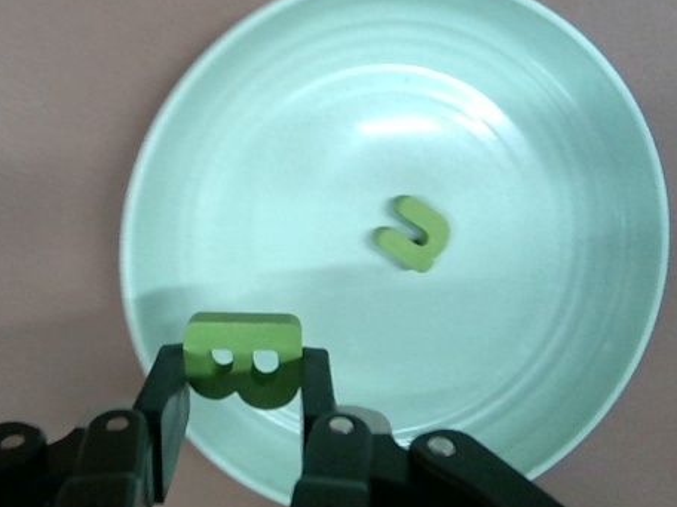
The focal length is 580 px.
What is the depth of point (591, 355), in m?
0.222
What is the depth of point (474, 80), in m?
0.218
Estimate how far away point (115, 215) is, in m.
0.214
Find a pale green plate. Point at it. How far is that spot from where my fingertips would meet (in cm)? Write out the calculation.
Where the fingertips would meet: pixel (243, 397), depth ≈ 16.4 cm
Pale green plate: pixel (371, 88), depth ≈ 21.6 cm
Forward = object depth - fingertip depth = 21.6 - 16.4 = 5.2 cm
Right of the fingertips ≈ 4.5 cm
Down from the fingertips ≈ -9.7 cm
Distance = √(forward² + right² + down²) = √(5.2² + 4.5² + (-9.7)²) = 11.9 cm
